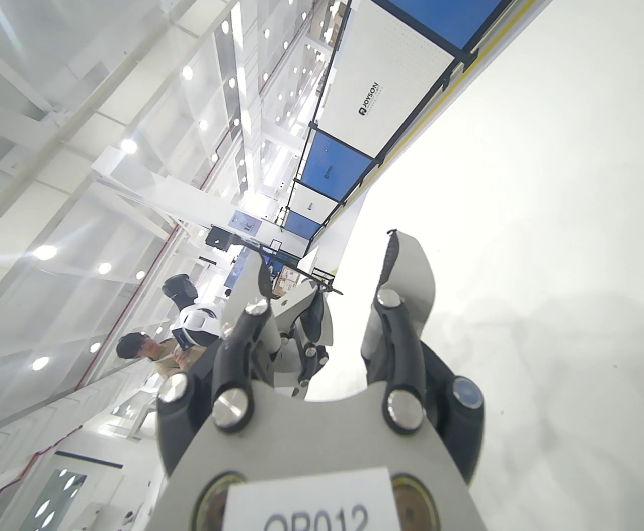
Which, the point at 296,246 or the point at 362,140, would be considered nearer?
the point at 362,140

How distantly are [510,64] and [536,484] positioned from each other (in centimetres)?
41.7

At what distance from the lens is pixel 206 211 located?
15.006 feet

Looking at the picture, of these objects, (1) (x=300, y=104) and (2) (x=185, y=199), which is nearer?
(2) (x=185, y=199)

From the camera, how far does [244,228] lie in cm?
480.1

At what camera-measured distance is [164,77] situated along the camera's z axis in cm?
397.4

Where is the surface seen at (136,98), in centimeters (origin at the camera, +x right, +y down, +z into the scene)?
(-331.2, -269.1, 389.7)

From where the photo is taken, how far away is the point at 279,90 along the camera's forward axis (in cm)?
575.2

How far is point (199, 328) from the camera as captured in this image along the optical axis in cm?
145.2

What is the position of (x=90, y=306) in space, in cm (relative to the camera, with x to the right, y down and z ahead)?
(-475.6, 109.4, 447.3)

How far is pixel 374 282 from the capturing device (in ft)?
1.286

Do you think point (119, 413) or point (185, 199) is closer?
point (185, 199)

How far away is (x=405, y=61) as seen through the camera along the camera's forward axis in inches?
79.07

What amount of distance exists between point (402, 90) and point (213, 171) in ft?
16.758

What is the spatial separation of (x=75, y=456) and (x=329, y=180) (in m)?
7.224

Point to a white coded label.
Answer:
(311, 503)

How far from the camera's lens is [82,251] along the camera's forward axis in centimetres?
411.3

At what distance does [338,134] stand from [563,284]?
325.0cm
